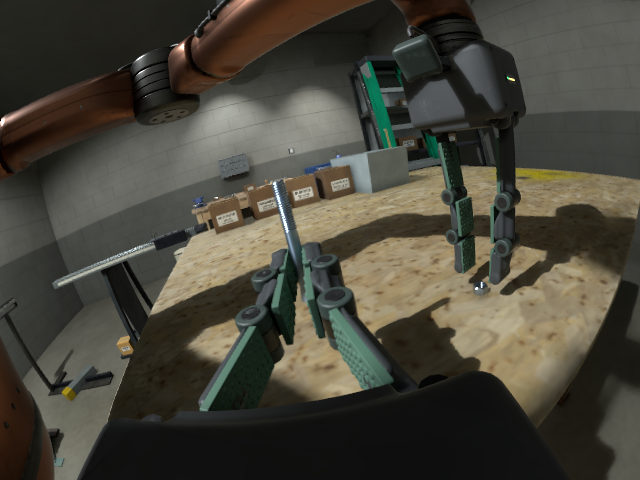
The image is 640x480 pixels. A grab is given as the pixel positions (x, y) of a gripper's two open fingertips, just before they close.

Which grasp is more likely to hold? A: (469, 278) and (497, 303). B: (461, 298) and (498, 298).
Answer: A

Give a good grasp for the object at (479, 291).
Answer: [[462, 290], [497, 291]]

